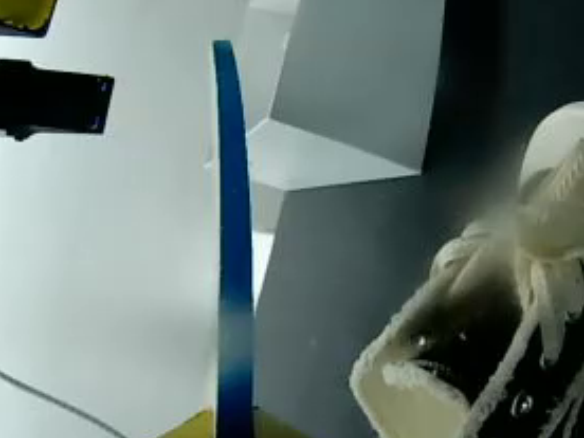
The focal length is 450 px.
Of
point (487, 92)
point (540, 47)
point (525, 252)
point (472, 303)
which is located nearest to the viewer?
point (525, 252)

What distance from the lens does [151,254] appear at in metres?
1.48

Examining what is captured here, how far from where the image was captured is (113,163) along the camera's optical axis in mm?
1419

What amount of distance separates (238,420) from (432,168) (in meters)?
0.31

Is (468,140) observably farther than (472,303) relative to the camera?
Yes

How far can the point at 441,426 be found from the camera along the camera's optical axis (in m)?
0.18

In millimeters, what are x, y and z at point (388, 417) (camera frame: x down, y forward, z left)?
(89, 186, -46)

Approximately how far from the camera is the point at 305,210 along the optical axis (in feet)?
2.03

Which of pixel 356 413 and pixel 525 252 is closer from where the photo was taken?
pixel 525 252

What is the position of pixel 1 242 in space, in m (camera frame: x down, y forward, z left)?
(0.065, 1.318, 1.003)

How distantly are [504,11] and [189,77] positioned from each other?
1311 mm

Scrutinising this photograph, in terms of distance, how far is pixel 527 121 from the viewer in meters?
0.26

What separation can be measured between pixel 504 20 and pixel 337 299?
31.4 centimetres

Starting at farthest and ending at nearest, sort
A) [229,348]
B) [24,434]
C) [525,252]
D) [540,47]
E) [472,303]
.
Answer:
1. [24,434]
2. [540,47]
3. [472,303]
4. [525,252]
5. [229,348]

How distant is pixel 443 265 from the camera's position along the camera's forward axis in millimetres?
183

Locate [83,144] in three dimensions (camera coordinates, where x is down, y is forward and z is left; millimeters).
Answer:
(-262, 1385, 695)

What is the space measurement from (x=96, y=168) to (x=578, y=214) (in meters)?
1.49

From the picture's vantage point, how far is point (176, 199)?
1492mm

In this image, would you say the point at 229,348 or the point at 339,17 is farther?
the point at 339,17

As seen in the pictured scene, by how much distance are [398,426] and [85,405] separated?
161.8cm

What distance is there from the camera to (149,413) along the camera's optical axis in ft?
5.00

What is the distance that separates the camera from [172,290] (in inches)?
59.65

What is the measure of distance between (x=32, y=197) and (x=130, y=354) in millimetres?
661
